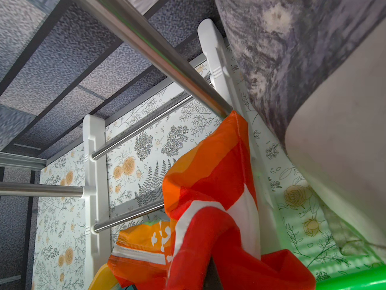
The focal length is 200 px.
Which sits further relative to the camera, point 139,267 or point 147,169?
point 147,169

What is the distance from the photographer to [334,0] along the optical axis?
11.0 centimetres

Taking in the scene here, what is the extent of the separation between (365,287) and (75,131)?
69.9 cm

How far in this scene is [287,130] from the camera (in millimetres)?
136

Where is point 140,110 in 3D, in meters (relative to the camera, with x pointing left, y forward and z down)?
(0.125, 0.483, -0.077)

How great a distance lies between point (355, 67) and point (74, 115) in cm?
62.1

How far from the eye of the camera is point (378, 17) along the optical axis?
75 mm

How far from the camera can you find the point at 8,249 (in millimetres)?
615

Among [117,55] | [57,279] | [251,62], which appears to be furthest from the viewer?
[57,279]

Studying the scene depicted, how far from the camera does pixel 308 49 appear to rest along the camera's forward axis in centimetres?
12.8

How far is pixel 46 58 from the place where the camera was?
398mm

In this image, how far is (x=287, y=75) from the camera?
15.2 centimetres

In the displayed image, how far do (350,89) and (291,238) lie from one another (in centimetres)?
22.7

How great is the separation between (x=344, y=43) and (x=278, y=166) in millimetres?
210

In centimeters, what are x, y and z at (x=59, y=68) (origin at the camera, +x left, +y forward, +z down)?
(27.6, 42.1, -14.6)

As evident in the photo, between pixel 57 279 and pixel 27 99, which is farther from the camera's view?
pixel 57 279

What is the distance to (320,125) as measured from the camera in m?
0.10

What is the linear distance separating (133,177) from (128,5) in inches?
14.07

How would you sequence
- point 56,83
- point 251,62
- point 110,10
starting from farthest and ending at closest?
point 56,83 > point 251,62 > point 110,10

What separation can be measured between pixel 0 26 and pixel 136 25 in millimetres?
343

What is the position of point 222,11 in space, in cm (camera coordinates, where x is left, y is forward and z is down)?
(-2.9, 19.6, -12.0)

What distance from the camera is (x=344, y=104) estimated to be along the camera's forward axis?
88mm

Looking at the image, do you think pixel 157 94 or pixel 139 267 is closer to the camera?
pixel 139 267
